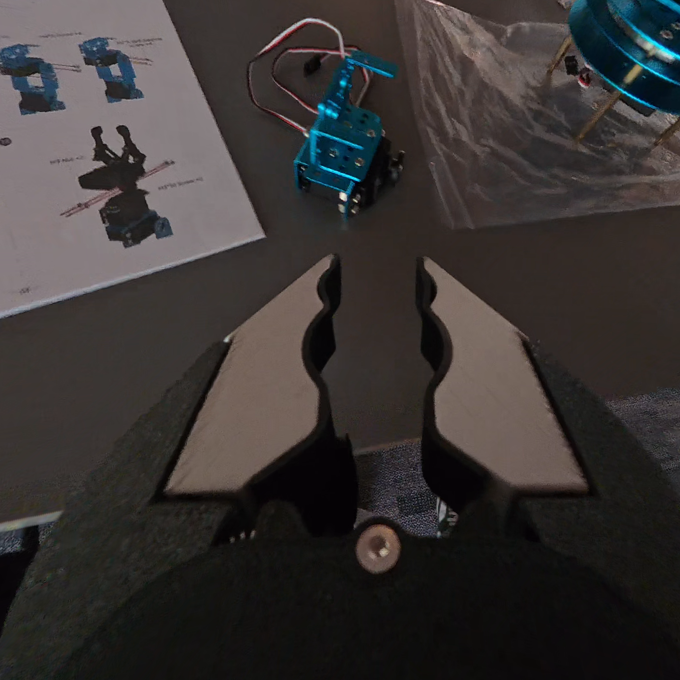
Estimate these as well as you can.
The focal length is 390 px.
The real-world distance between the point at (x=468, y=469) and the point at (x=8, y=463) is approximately 181 mm.
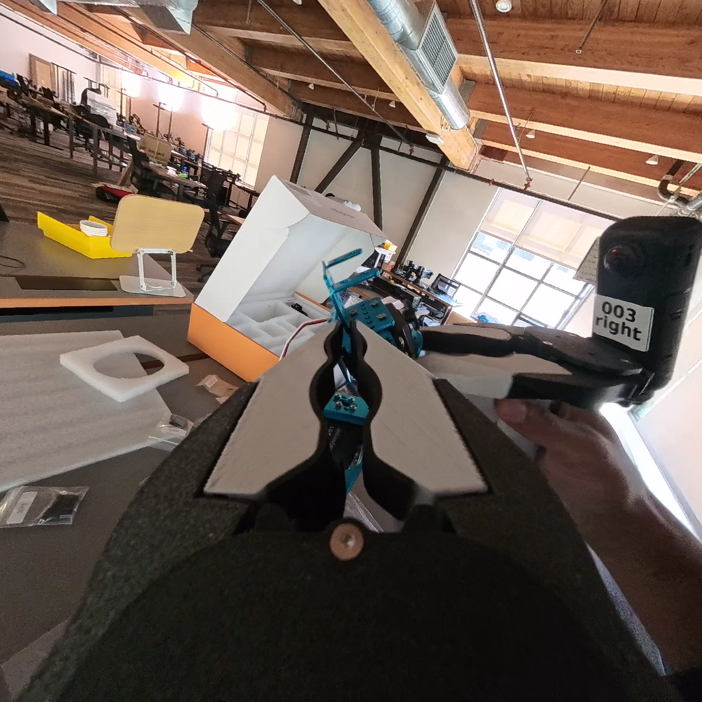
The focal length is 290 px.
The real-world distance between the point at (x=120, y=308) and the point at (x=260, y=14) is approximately 5858 mm.
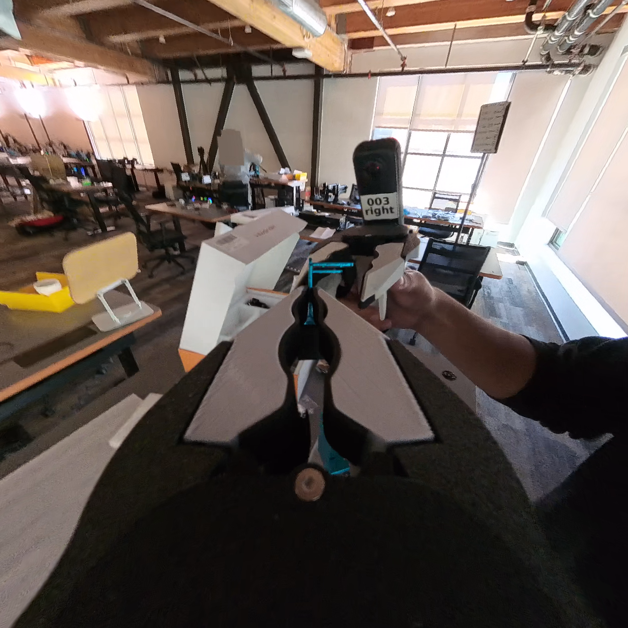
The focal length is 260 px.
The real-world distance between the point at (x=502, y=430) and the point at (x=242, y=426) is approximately 2256 mm.
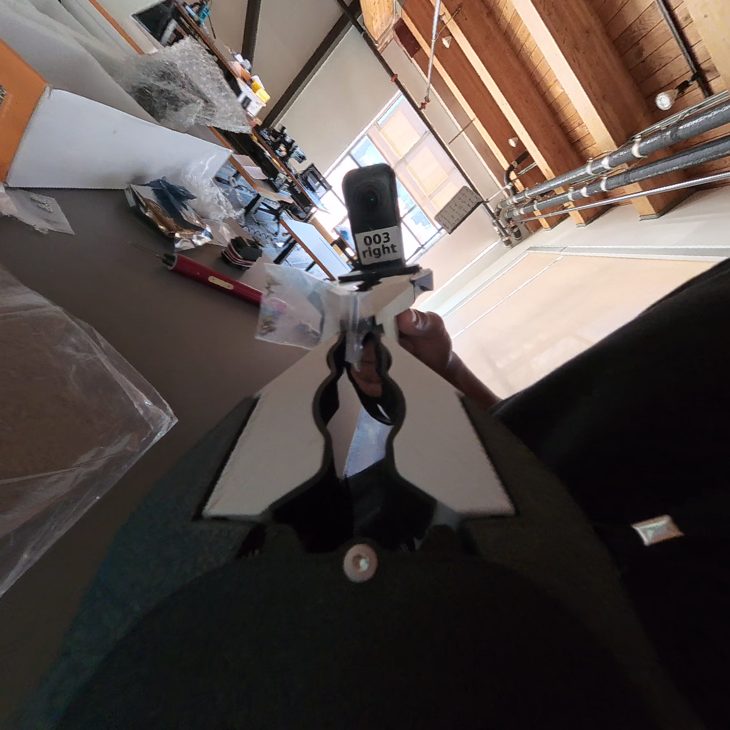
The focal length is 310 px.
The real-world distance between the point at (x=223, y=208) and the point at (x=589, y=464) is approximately 550 mm.
